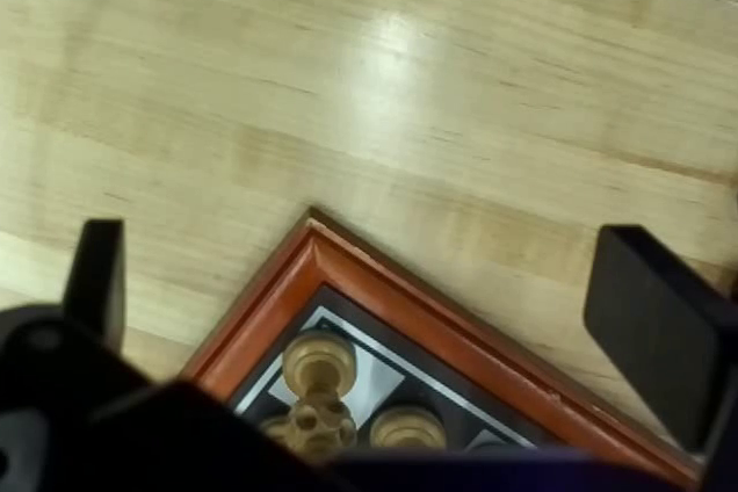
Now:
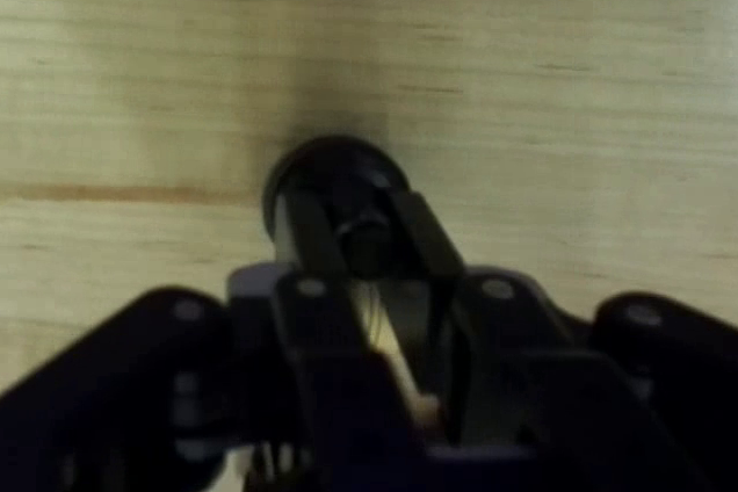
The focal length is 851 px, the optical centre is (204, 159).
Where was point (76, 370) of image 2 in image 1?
on the gripper
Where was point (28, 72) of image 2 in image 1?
[654, 90]
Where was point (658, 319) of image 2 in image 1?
on the gripper
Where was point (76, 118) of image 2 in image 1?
[672, 122]
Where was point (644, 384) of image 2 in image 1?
on the gripper
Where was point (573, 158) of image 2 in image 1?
out of view
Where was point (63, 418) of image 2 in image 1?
on the gripper
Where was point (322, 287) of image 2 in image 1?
on the gripper
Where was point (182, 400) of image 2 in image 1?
on the gripper
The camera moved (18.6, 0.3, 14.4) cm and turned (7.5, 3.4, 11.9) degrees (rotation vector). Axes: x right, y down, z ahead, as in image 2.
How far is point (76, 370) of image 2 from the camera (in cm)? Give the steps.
Same point in image 1: it moves with the camera, so can't triangulate
Depth by eye ≈ 10.5 cm
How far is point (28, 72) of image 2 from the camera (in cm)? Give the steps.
Same point in image 1: (654, 90)
Lens distortion: small
Without the rotation = (654, 90) rotated by (-7.5, -3.4, -11.9) degrees = (577, 118)
Disparity in x = 577 - 28 = 549 px
Pixels from centre = 577 - 204 = 373 px
Depth = (focal length · move right - pixels from centre · move ahead) / disparity = (851 · 18.6 - 373 · 14.4) / 549 = (15828.6 - 5371.2) / 549 = 10457.4 / 549 = 19.0 cm
